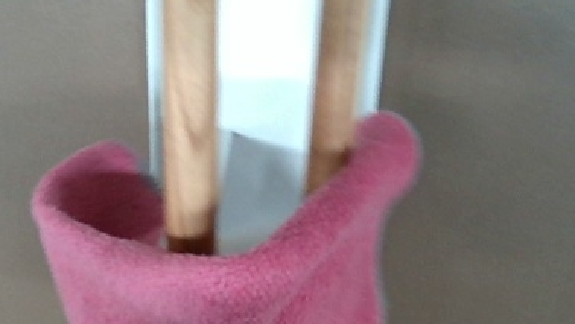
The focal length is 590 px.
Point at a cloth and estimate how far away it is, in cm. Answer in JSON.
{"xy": [295, 301], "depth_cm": 16.1}
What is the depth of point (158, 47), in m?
0.27
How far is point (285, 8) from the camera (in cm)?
26.3
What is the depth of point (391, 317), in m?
0.33
